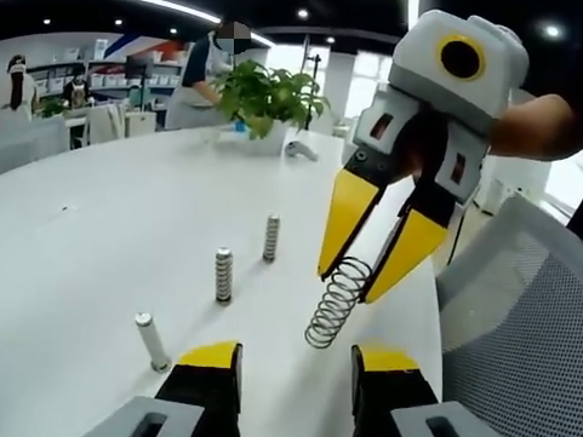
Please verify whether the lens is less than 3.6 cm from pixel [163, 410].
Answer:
no
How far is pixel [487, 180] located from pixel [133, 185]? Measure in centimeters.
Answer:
about 493.7 cm
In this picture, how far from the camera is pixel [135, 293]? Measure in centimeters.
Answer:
about 21.2 cm
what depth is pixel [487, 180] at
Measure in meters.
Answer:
about 3.546 m
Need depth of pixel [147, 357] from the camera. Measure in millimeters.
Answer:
about 154 mm
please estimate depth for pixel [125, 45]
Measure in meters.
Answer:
about 3.233 m
